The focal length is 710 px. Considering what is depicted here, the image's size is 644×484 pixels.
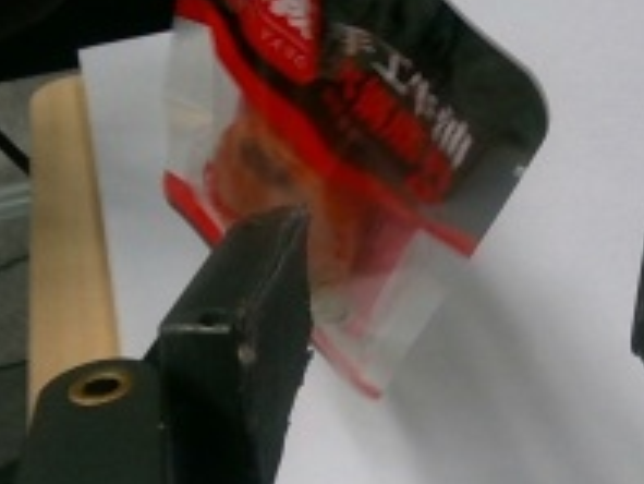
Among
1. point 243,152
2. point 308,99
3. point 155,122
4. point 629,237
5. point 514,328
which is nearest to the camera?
point 308,99

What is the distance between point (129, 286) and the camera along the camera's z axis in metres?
0.396

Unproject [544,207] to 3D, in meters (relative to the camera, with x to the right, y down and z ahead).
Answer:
(0.128, -0.020, 0.398)

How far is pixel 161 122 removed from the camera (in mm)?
494

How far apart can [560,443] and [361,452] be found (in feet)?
0.284

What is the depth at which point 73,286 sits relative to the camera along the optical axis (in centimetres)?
42.6

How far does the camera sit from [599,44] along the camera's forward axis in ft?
1.657

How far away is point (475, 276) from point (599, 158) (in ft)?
0.405

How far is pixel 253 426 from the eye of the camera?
0.074 meters

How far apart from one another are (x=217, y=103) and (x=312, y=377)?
163 millimetres

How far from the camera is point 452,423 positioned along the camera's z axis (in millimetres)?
314

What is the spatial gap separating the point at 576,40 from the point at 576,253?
8.51 inches

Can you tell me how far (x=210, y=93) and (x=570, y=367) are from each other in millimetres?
211

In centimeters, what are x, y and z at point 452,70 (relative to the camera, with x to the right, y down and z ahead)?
(2.8, -3.7, 15.1)

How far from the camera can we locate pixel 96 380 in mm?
72

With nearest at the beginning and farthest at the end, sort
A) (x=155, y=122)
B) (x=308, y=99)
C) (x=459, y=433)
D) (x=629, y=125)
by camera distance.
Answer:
1. (x=308, y=99)
2. (x=459, y=433)
3. (x=629, y=125)
4. (x=155, y=122)

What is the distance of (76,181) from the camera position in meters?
0.490

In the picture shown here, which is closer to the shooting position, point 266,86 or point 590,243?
point 266,86

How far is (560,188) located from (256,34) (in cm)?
26.9

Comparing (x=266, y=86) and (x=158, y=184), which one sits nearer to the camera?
(x=266, y=86)

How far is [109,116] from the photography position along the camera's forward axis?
0.506 meters

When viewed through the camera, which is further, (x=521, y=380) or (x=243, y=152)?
(x=521, y=380)

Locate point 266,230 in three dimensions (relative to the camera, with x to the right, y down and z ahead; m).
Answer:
(-0.007, -0.002, 0.093)
